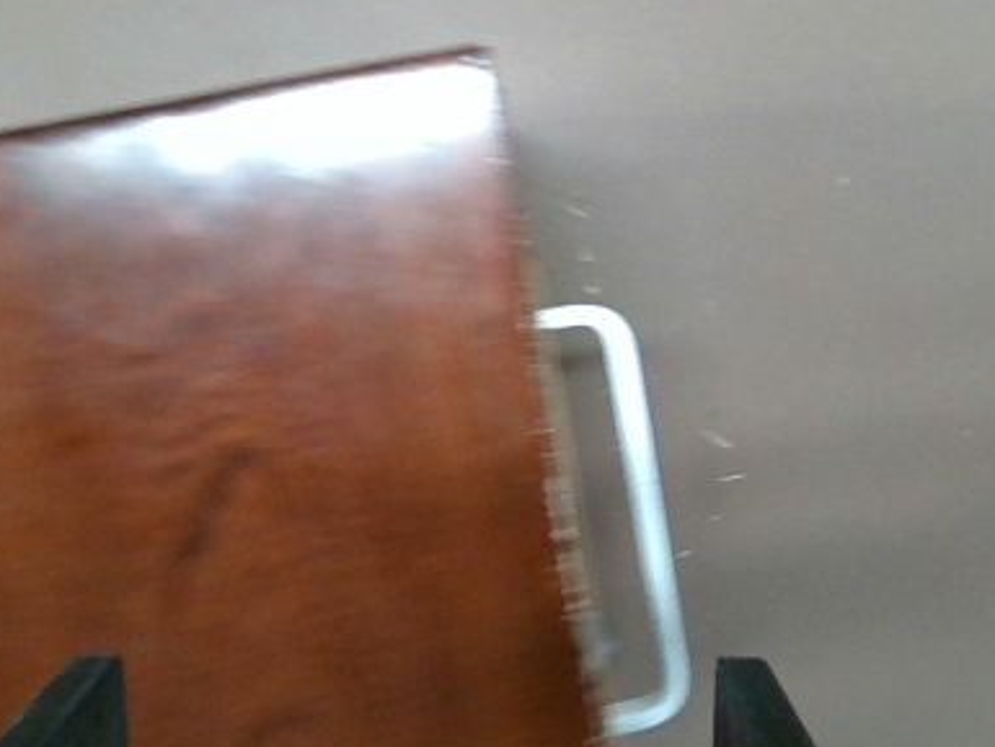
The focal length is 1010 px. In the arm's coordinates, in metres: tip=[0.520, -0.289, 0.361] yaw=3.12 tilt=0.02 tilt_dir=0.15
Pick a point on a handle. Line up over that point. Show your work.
Handle: pixel (642, 714)
Going straight down, the gripper lands at: (463, 463)
Offset right in the image ≈ 0.069 m
Offset up in the image ≈ -0.132 m
Image right, in the arm's axes = (cos(yaw), sin(yaw)) = (cos(3.12), sin(3.12)) = (-1.000, 0.022)
Image up, in the arm's axes = (-sin(yaw), cos(yaw)) = (-0.022, -1.000)
Move = offset right × image right + offset up × image up = 0.069 × (-1.000, 0.022) + (-0.132) × (-0.022, -1.000) = (-0.066, 0.134) m
Target = tip + move = (0.520, -0.289) + (-0.066, 0.134) = (0.454, -0.155) m
Length of the move = √((-0.066)² + 0.134²) = 0.149 m
Lined up before moving (within 0.02 m)? 0.149 ≥ 0.02, so no
